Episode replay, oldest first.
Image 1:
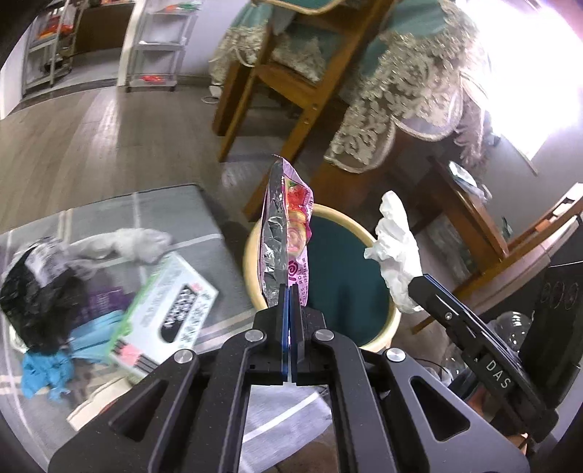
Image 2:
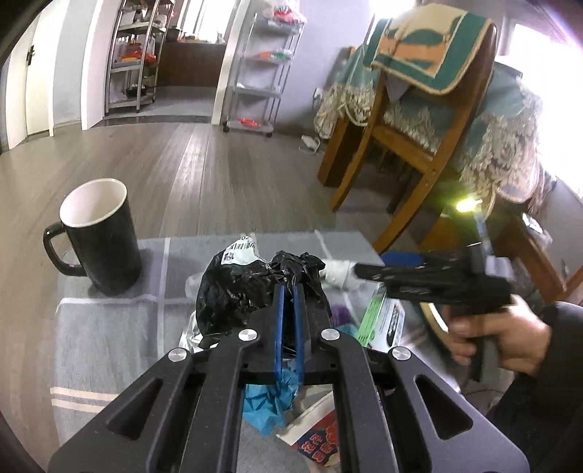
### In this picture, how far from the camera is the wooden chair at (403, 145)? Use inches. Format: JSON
{"estimate_in": 22.6}

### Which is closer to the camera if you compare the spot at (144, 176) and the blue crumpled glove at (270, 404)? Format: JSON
{"estimate": "blue crumpled glove at (270, 404)"}

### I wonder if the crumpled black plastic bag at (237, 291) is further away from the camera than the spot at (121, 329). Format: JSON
{"estimate": false}

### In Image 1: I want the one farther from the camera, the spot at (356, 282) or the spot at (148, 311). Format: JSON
{"estimate": "spot at (356, 282)"}

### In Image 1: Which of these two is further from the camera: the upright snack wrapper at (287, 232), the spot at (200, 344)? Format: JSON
{"estimate": "spot at (200, 344)"}

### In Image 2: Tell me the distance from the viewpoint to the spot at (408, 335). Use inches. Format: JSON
{"estimate_in": 10.7}

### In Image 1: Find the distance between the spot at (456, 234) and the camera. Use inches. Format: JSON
{"estimate_in": 40.6}

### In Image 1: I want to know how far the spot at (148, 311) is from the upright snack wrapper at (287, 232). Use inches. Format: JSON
{"estimate_in": 5.8}

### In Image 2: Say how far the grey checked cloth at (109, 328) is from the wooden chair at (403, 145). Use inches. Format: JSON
{"estimate_in": 30.4}

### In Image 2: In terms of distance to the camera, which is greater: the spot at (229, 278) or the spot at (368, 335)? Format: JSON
{"estimate": "spot at (368, 335)"}

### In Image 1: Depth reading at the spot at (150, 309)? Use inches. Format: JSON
{"estimate_in": 6.6}

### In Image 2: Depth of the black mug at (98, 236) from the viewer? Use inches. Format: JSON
{"estimate_in": 5.9}

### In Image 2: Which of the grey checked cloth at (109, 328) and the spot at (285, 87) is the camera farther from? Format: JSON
{"estimate": "spot at (285, 87)"}

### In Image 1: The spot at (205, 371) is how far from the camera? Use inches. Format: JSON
{"estimate_in": 2.5}

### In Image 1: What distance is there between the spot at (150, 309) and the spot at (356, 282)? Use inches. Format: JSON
{"estimate_in": 14.0}

